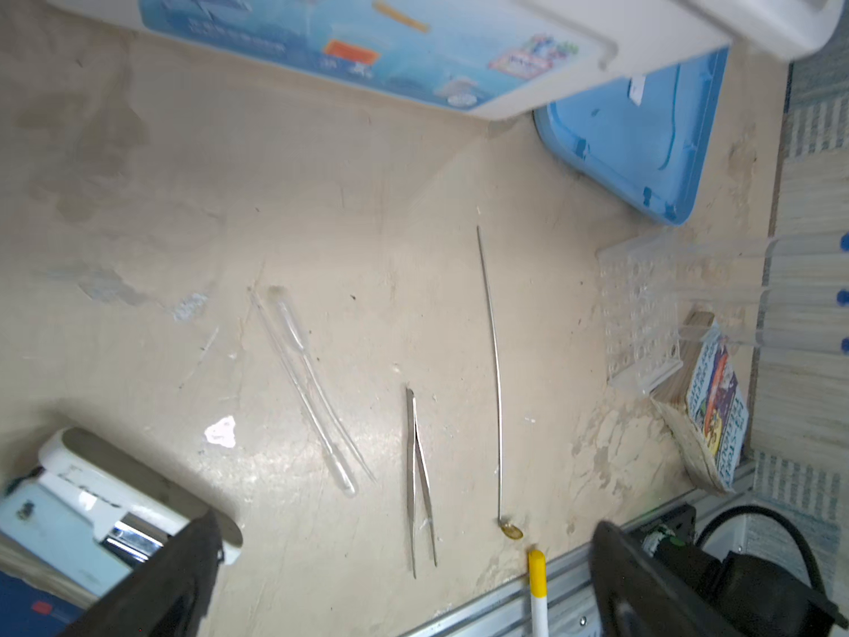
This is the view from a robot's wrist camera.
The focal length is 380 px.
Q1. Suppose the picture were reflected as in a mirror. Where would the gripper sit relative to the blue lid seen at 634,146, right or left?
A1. Right

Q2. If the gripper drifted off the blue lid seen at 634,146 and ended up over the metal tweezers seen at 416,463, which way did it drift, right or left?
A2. Left

